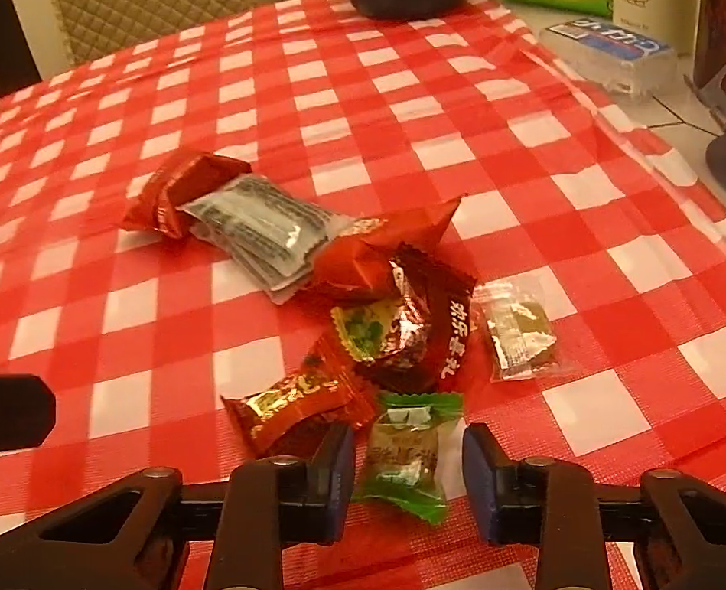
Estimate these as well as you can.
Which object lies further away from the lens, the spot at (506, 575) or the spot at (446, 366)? The spot at (446, 366).
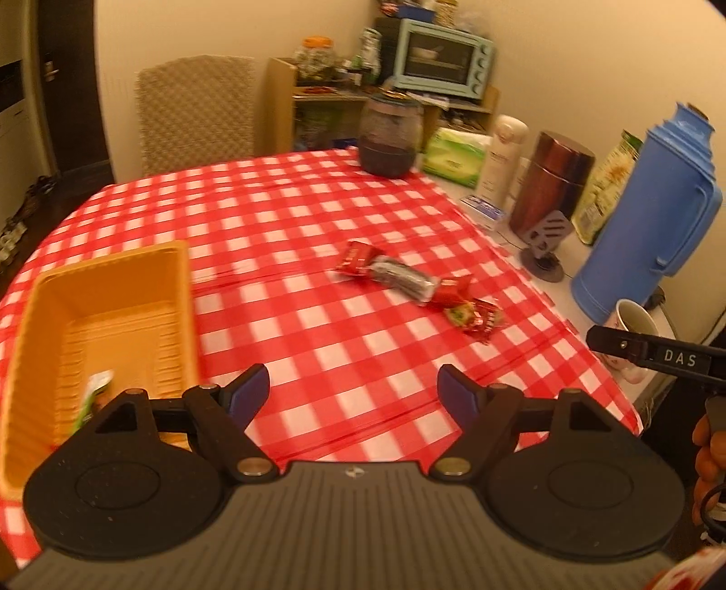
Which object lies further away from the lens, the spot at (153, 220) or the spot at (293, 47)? The spot at (293, 47).
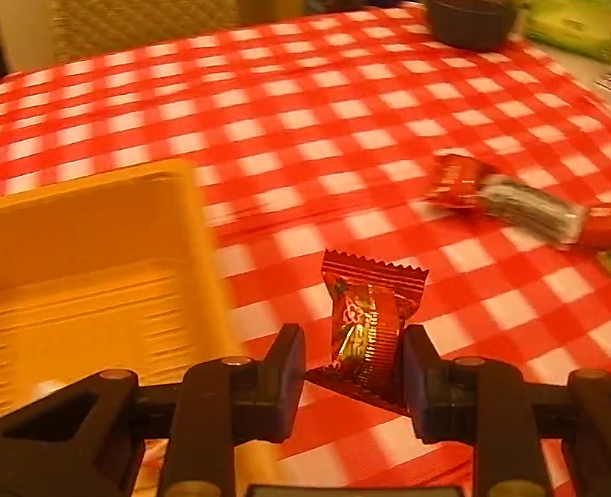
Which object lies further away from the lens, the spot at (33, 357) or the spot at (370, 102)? The spot at (370, 102).
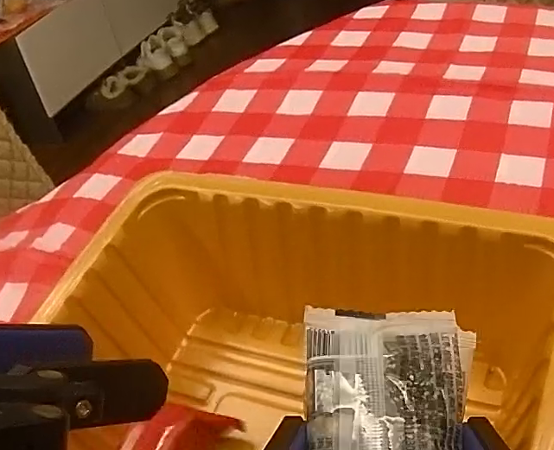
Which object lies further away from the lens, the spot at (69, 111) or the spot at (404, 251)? The spot at (69, 111).
